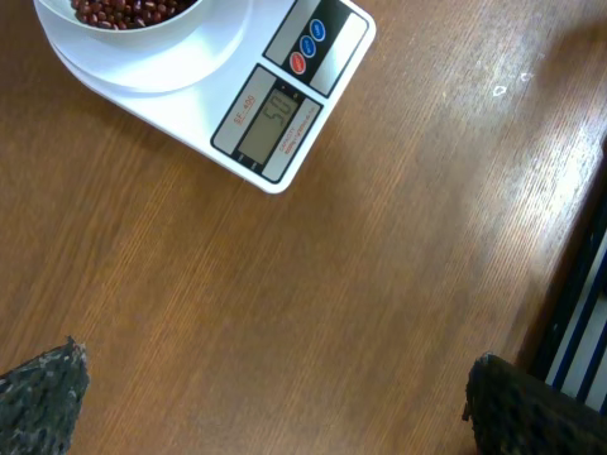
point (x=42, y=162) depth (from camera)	28.4 centimetres
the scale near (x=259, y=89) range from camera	28.6 centimetres
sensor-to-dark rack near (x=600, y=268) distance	31.2 centimetres
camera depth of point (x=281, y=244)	30.1 centimetres
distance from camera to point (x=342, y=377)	30.0 centimetres
